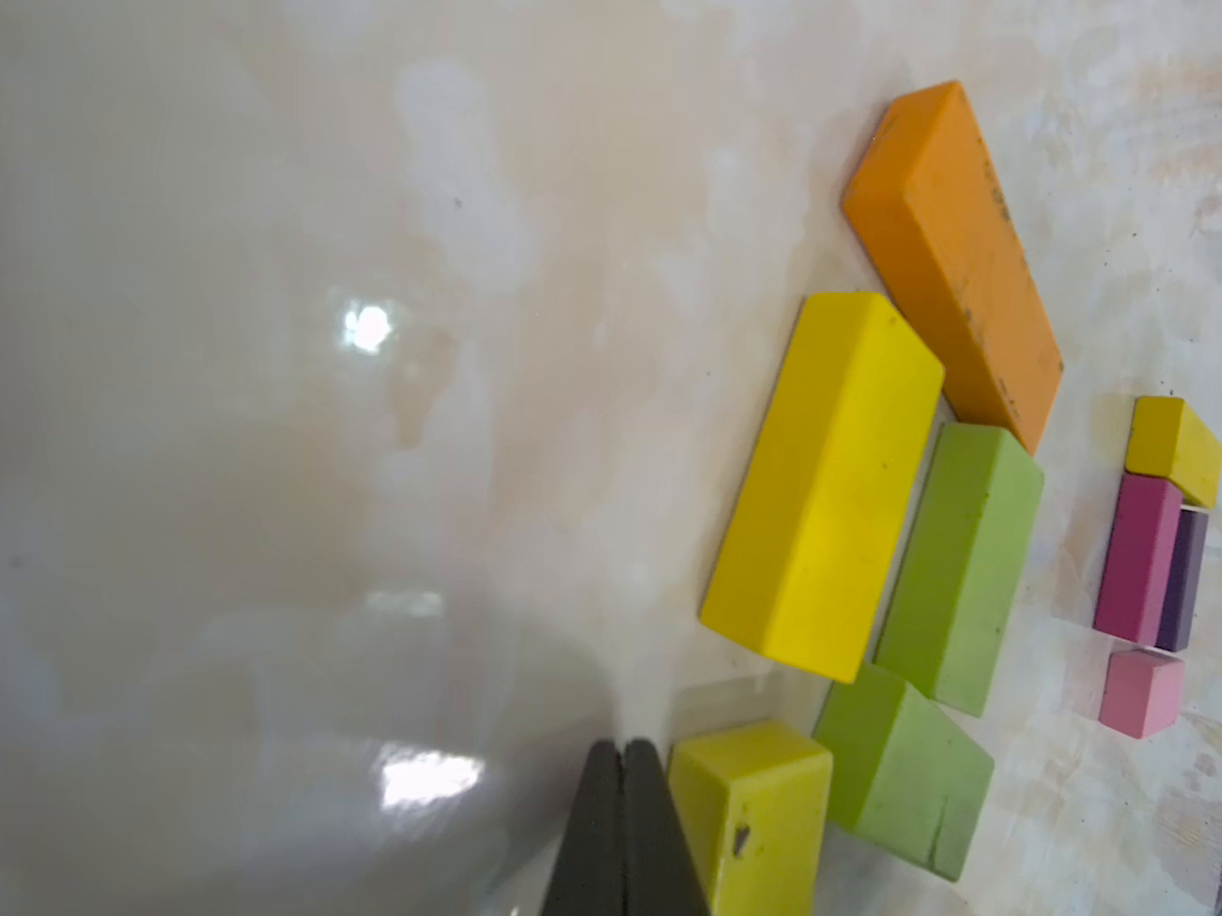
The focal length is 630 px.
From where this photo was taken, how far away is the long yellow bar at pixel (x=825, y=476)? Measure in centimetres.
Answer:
10.2 centimetres
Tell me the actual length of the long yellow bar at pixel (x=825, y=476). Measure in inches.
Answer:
2.3 inches
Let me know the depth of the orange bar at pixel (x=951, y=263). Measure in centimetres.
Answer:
12.2 centimetres
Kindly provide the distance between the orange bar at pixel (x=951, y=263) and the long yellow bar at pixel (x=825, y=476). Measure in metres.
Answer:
0.052 metres
